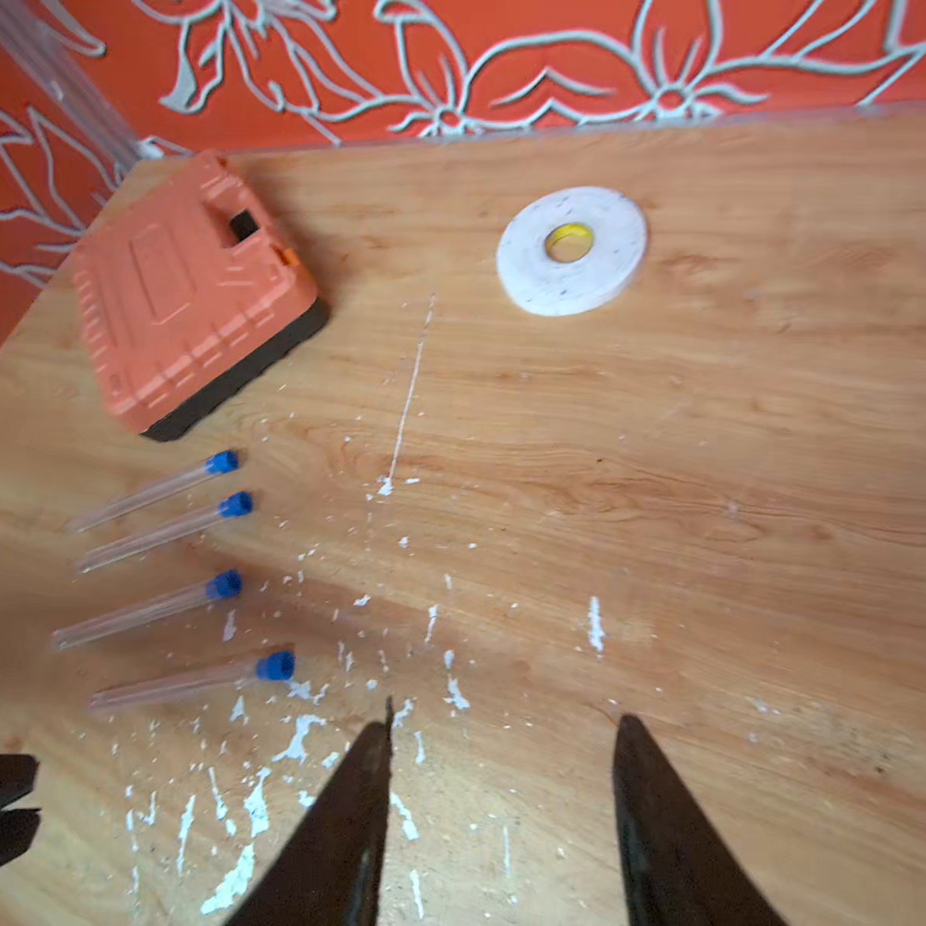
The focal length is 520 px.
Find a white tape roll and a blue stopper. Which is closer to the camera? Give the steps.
White tape roll: pixel (553, 287), depth ≈ 41.7 cm
Blue stopper: pixel (275, 667), depth ≈ 33.1 cm
Depths: 33.1 < 41.7
Closer to the camera: blue stopper
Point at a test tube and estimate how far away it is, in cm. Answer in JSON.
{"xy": [234, 506], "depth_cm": 40.1}
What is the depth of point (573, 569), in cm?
32.2
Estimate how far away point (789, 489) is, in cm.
31.0
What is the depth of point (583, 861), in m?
0.257
